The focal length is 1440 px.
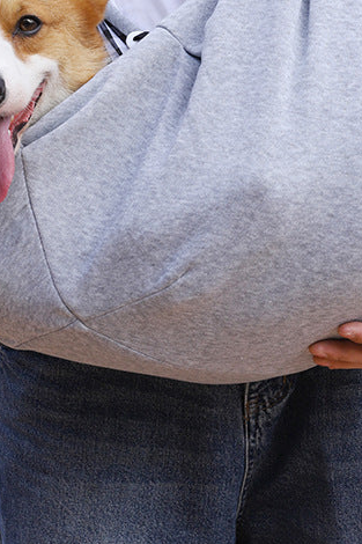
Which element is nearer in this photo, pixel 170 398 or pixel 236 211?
pixel 236 211

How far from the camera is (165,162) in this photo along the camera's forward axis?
1.18m

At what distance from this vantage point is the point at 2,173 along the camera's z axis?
124 cm

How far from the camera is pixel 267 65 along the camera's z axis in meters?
1.18

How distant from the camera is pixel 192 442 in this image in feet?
4.51

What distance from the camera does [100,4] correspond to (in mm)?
1387

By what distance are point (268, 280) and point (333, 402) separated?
238mm

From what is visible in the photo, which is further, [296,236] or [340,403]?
[340,403]

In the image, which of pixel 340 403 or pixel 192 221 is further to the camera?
pixel 340 403

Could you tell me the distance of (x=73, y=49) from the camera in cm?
139

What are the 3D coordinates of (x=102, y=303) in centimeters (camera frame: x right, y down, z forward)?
(-7, 3, 121)

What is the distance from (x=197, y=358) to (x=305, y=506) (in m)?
0.26

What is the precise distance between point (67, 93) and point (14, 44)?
70mm

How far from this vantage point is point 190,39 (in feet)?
4.04

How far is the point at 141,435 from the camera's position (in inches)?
53.8

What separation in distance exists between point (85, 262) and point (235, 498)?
0.33m

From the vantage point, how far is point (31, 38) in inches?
53.8

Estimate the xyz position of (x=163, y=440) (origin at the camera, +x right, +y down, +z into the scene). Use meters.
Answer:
(-0.02, 0.16, 1.37)

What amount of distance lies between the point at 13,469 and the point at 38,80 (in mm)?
378

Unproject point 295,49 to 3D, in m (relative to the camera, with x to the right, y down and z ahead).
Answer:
(0.10, -0.19, 1.19)

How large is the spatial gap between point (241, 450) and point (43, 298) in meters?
0.28
